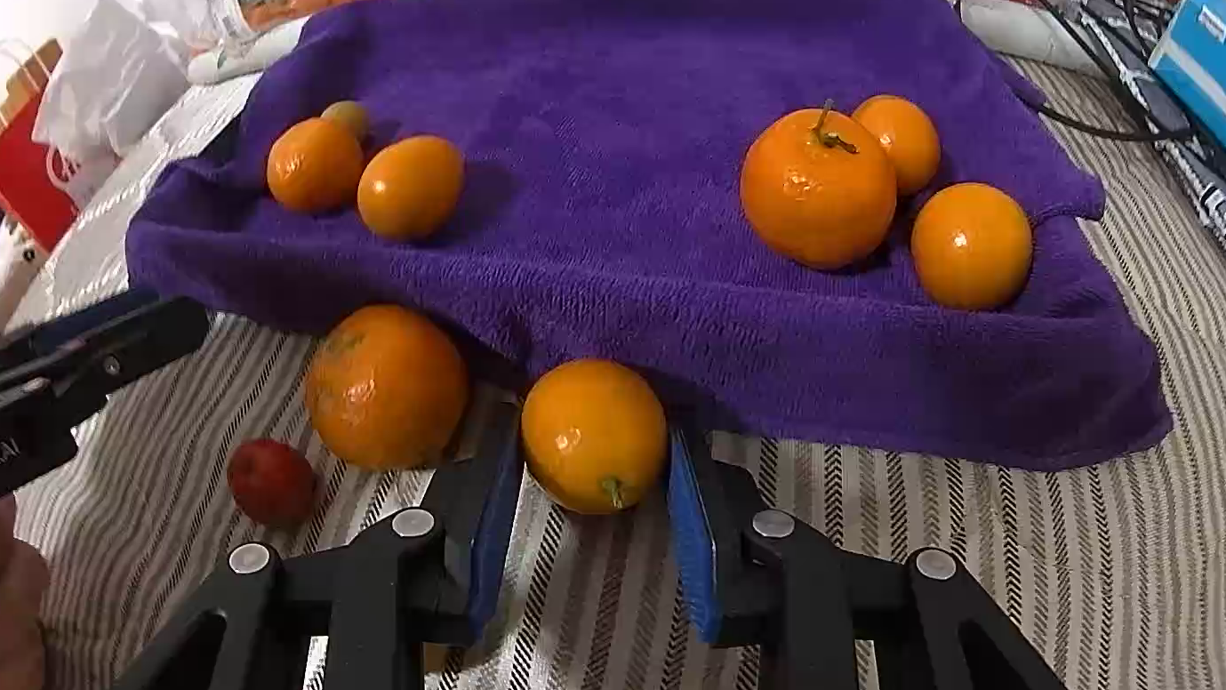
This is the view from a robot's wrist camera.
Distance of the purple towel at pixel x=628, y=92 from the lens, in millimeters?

221 mm

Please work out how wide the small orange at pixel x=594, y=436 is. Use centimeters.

2.9 cm

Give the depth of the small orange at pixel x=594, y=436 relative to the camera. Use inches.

4.0 in

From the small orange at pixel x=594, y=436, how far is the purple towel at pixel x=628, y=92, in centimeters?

16.2 cm

